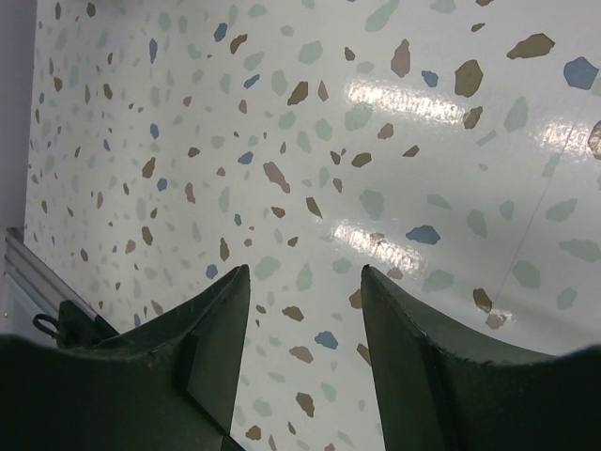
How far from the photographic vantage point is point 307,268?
0.27 meters

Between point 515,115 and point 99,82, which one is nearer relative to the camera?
point 515,115

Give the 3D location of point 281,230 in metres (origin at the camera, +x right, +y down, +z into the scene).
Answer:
(-0.020, 0.000, 0.276)

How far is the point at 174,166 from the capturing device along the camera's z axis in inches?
13.28

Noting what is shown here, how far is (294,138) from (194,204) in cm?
11.8

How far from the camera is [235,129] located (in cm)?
29.2

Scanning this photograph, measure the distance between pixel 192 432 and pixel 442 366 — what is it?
0.05 meters

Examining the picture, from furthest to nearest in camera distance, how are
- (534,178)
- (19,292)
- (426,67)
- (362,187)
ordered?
(19,292), (362,187), (426,67), (534,178)

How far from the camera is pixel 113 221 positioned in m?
0.40

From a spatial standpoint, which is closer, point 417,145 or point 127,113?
point 417,145

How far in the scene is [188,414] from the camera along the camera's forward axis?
0.242 feet

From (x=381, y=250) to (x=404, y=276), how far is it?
0.02 metres

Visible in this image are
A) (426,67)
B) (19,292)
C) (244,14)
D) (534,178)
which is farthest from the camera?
(19,292)

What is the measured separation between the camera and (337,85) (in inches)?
9.45

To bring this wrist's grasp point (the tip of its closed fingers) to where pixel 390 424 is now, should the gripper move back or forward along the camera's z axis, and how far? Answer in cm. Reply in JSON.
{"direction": "back", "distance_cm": 5.1}

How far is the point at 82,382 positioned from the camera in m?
0.04

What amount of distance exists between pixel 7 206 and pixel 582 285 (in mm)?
692

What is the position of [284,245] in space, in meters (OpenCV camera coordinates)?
(-0.018, 0.011, 0.276)

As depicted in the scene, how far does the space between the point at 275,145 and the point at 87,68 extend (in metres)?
0.28

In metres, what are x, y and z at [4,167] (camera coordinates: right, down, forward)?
(-0.435, -0.091, 0.523)

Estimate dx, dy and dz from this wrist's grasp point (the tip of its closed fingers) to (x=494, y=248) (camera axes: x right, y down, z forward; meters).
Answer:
(0.102, -0.009, 0.048)

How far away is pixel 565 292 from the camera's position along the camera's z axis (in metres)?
0.18

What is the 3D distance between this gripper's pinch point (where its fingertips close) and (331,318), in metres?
0.12

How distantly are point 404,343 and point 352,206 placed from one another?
16.3cm

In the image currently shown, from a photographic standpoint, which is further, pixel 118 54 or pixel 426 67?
pixel 118 54

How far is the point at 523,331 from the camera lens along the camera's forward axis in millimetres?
193

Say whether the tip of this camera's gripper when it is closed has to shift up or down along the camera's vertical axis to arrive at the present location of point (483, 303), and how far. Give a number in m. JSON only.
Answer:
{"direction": "down", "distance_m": 0.022}
